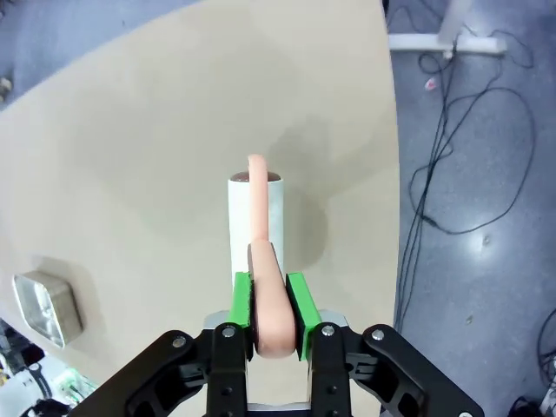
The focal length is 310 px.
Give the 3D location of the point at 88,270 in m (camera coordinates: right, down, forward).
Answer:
(-0.308, 0.093, 0.438)

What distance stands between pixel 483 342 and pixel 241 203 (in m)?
1.34

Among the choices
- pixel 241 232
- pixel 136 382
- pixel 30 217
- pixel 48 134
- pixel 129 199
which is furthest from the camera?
pixel 30 217

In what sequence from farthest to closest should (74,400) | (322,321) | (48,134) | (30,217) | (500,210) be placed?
(500,210) > (74,400) > (30,217) > (48,134) > (322,321)

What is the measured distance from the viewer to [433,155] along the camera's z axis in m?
1.03

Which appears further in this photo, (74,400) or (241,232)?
(74,400)

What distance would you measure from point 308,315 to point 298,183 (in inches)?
7.61

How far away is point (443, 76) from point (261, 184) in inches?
42.67

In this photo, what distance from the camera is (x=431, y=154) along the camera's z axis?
40.63 inches

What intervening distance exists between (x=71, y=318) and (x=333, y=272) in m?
0.47

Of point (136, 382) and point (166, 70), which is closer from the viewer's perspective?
point (136, 382)

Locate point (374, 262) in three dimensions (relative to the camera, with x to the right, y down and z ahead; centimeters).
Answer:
(9.1, 4.7, 28.5)

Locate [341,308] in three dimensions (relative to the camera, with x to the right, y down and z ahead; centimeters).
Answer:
(6.4, 9.7, 30.4)

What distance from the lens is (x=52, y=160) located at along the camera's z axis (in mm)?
433

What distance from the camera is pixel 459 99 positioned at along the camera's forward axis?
95.4 cm

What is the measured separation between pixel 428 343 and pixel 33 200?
140.7cm

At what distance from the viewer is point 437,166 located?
103.2 cm

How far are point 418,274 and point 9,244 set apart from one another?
52.32 inches

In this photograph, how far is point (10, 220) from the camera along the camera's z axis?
1.758 feet

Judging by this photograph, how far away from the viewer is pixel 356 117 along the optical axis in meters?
0.27

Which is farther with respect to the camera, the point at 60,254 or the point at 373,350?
the point at 60,254

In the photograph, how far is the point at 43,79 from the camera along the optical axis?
1.77m

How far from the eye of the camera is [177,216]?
353 mm
